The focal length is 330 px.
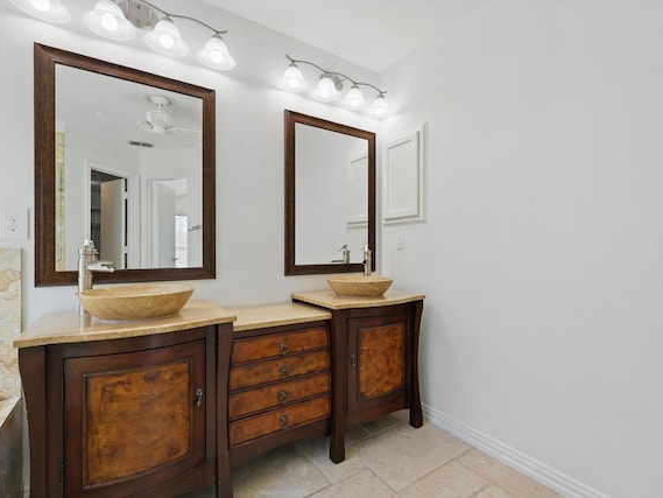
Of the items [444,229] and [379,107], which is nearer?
[444,229]

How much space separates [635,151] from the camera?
1.28 metres

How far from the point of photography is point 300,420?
1.66m

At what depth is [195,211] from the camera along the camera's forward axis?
185cm

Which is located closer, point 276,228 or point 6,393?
point 6,393

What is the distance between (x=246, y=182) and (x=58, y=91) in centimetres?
91

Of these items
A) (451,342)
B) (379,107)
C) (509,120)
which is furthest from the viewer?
(379,107)

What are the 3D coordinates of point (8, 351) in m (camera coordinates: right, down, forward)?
(-1.33, 0.42, 1.41)

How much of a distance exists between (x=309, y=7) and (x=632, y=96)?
1.64 meters

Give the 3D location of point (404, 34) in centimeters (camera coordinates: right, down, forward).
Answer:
(47, -137, 212)

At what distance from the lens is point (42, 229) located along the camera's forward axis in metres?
1.48

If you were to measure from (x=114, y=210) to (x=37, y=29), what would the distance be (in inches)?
31.8

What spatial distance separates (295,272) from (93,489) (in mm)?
1336

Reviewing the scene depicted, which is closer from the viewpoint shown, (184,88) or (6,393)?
(6,393)

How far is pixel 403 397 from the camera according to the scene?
2.01 m

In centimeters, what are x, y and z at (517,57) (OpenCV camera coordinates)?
(96, -98, 168)

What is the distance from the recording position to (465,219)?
6.36ft

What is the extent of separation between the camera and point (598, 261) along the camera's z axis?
54.6 inches

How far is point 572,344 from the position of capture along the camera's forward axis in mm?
1472

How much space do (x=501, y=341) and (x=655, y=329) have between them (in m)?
0.64

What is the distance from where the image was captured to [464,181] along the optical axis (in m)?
1.95

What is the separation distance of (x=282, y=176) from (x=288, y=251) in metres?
0.47

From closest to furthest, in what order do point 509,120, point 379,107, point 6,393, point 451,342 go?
1. point 6,393
2. point 509,120
3. point 451,342
4. point 379,107
